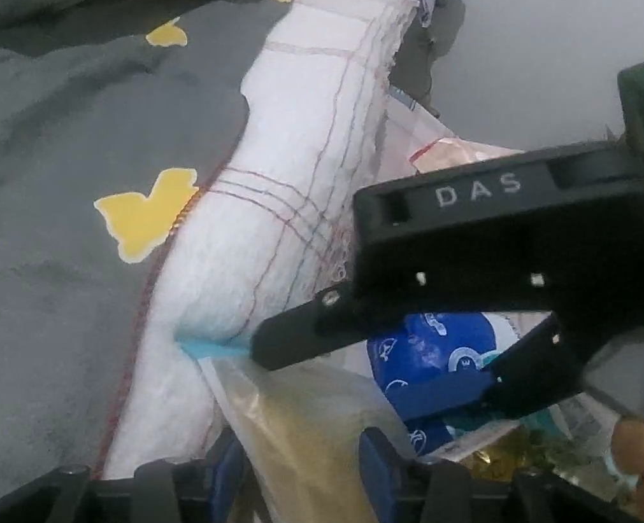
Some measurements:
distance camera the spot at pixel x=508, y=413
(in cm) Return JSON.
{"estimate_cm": 18.7}
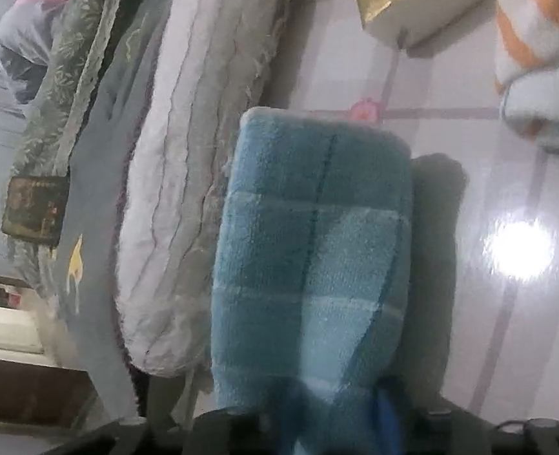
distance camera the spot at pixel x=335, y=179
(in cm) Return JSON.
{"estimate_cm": 14.4}
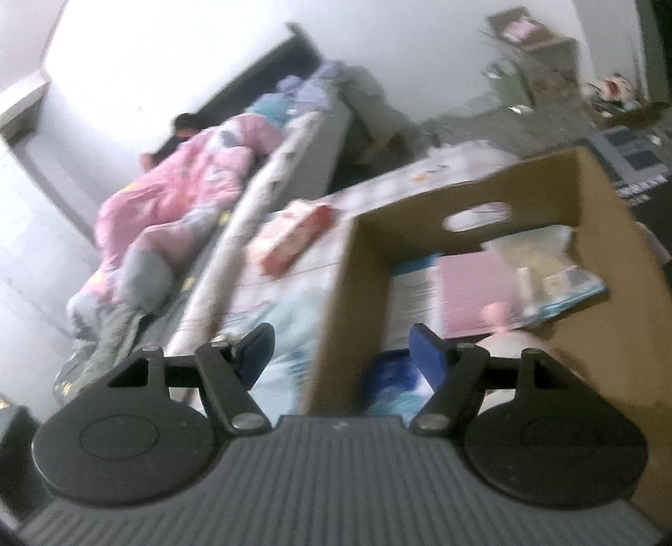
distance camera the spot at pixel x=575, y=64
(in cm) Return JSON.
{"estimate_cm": 99.4}
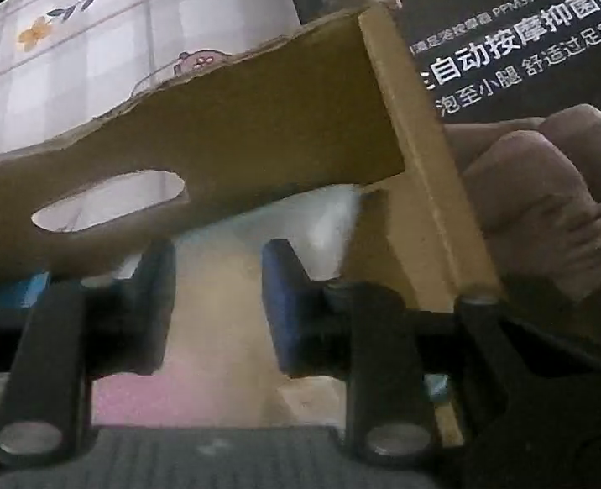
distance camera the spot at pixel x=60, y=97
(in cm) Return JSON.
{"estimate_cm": 40.0}
